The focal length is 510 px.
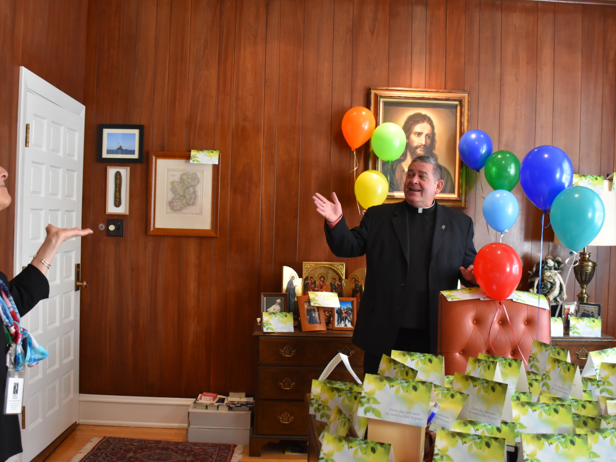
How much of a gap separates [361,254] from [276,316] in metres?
0.97

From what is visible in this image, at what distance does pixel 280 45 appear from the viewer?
3746 mm

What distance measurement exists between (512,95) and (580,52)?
0.61m

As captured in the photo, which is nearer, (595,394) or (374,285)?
(595,394)

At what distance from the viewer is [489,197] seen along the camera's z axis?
3412 millimetres

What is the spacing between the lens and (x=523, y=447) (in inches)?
47.2

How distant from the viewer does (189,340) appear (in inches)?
146

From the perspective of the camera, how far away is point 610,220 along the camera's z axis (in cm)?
370

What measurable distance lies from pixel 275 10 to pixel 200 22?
1.80 ft

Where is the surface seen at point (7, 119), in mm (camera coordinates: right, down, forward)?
(-1554, -575, 2562)

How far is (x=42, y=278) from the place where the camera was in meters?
1.78

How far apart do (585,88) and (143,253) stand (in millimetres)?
3504

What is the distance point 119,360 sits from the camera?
366cm

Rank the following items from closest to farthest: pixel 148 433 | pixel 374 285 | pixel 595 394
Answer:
pixel 595 394 → pixel 374 285 → pixel 148 433

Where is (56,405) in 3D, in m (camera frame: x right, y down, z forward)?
(-1.62, 1.12, 3.21)

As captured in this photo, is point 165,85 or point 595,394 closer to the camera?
point 595,394

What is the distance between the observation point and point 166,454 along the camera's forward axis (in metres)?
3.16

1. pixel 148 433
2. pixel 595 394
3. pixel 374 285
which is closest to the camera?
pixel 595 394

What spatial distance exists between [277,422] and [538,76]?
3.13 metres

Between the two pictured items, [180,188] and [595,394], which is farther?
[180,188]

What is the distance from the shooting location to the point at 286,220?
3749mm

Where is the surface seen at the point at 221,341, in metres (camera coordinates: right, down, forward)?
(-0.64, 0.81, 3.72)

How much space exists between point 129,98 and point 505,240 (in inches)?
116
